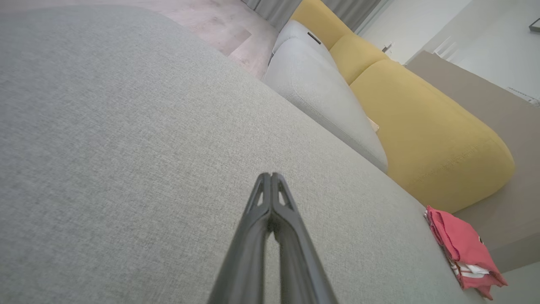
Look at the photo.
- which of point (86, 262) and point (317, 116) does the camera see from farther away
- Point (317, 116)
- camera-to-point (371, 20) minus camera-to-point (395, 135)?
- 190.6cm
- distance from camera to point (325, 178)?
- 31.3cm
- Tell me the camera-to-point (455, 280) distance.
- 39.6cm
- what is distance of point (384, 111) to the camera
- 112.6cm
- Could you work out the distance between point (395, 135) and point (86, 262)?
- 111.7cm
